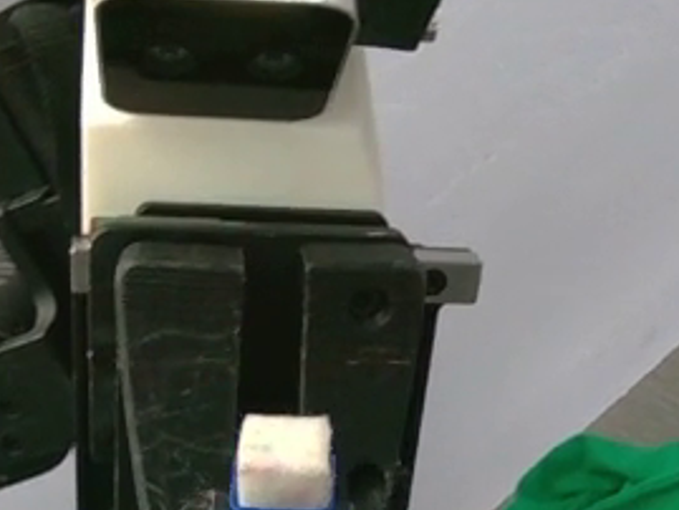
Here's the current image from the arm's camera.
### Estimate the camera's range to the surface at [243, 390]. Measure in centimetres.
19.2

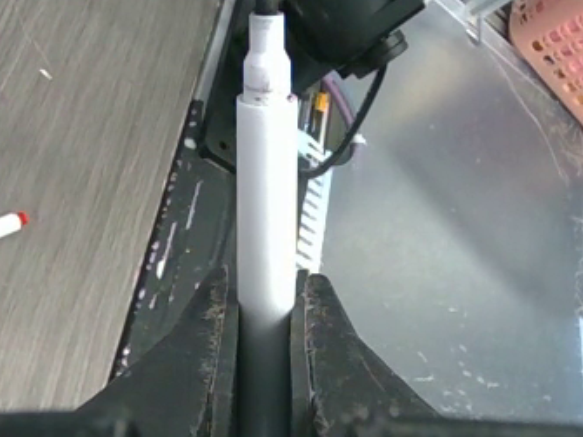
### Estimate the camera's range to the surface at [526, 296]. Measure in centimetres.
71.3

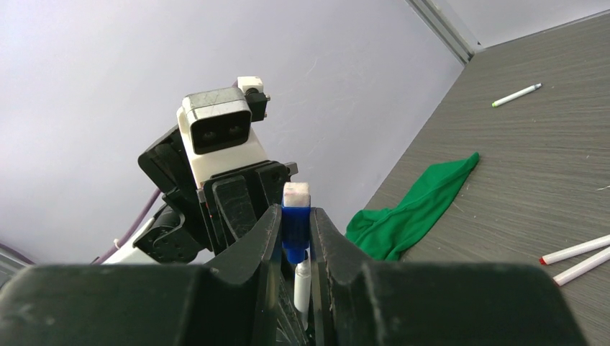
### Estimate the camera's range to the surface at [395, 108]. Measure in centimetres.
80.6

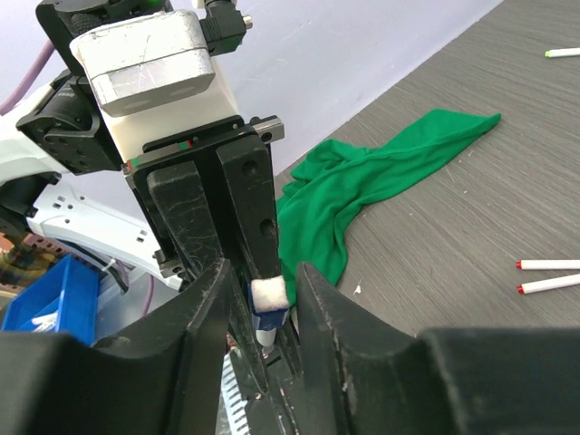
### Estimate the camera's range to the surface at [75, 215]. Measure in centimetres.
44.6

